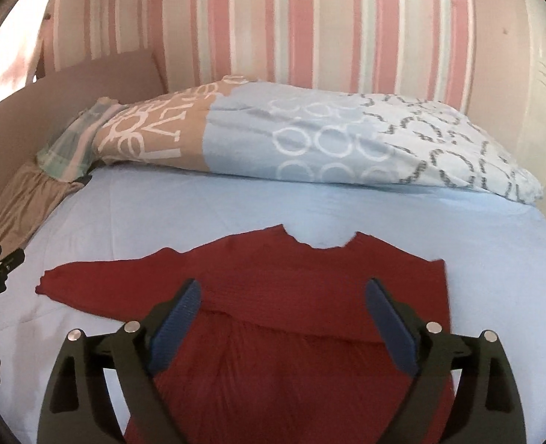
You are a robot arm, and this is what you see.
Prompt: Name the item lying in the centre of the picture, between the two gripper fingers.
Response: A dark red long-sleeved garment

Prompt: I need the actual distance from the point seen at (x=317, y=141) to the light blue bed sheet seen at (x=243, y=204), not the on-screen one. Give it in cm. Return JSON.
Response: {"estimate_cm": 22.9}

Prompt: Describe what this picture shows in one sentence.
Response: A dark red long-sleeved garment lies spread on a bed with a light blue sheet, with patterned bedding behind it, striped wallpaper at the back and two gripper fingers in the foreground.

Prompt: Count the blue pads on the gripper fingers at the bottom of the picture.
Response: There are two blue pads.

